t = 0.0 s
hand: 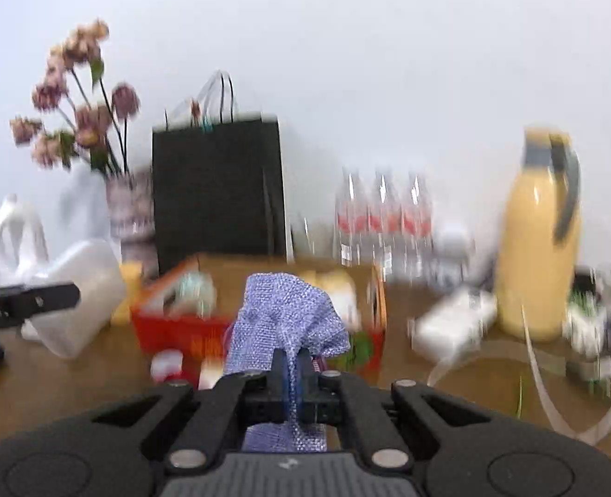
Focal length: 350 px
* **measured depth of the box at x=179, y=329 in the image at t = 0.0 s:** 16.0 inches
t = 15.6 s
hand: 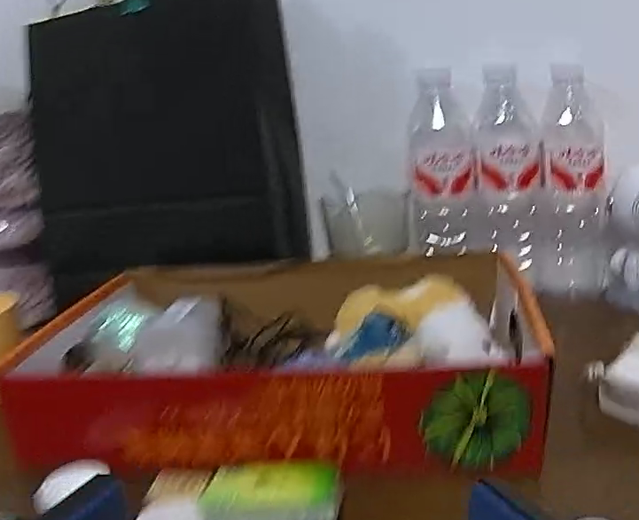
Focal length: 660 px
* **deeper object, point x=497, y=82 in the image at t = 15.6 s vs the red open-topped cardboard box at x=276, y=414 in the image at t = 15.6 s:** Point x=497, y=82 in the image at t = 15.6 s
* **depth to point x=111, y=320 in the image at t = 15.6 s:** 18.8 inches
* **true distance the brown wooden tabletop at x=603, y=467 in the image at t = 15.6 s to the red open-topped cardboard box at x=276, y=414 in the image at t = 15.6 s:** 7.3 inches
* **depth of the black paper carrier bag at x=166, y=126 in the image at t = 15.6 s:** 23.0 inches
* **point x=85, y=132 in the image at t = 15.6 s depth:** 23.8 inches
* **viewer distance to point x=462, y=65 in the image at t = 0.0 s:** 22.1 inches
